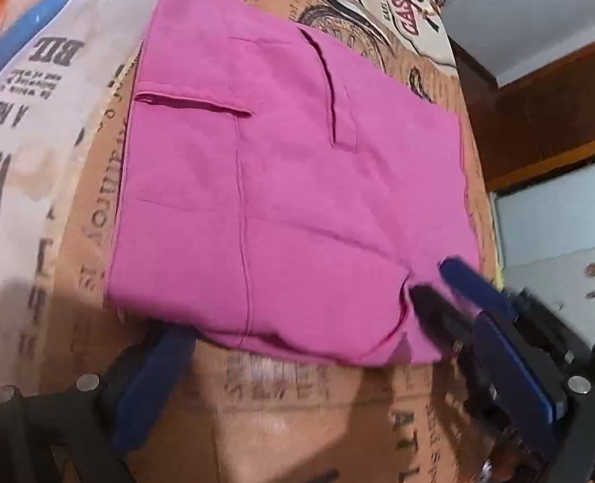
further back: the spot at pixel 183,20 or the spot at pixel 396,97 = the spot at pixel 396,97
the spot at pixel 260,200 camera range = 5 inches
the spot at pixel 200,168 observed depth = 5 inches
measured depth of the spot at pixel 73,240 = 4 inches
